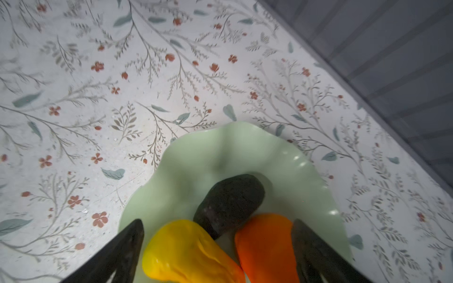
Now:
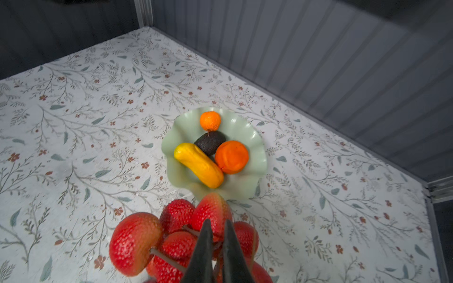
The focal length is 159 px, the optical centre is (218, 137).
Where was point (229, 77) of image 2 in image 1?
[289, 45]
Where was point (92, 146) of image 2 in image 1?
[4, 157]
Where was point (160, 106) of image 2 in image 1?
[153, 86]
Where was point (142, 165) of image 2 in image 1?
[95, 218]
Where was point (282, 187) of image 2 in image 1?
out of view
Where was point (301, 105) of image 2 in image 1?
[404, 127]
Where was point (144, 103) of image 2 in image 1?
[124, 75]
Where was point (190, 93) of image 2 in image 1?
[214, 66]
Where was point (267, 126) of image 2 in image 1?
[341, 164]
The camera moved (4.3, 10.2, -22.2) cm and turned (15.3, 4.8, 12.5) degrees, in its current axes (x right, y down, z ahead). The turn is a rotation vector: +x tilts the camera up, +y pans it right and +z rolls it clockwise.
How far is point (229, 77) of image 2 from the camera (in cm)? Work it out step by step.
In image 1: (289, 45)
Lens distortion: small, but non-square pixels can throw off triangulation
Estimated depth ≈ 58.9 cm
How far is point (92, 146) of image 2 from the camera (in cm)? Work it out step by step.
In image 1: (4, 157)
Lens distortion: small
Corrected for the turn = (4, 157) rotated by (-15.3, -4.8, -12.5) degrees = (-54, 272)
Parallax in x = -54 - 92 = -146 px
Pixels from centre = -54 - 218 = -272 px
Depth = (focal length · move right - pixels from centre · move ahead) / parallax = (159 · 4.3 - (-272) · (-22.2)) / (-146) = (683.7 - 6038.4) / (-146) = -5354.7 / (-146) = 36.7 cm
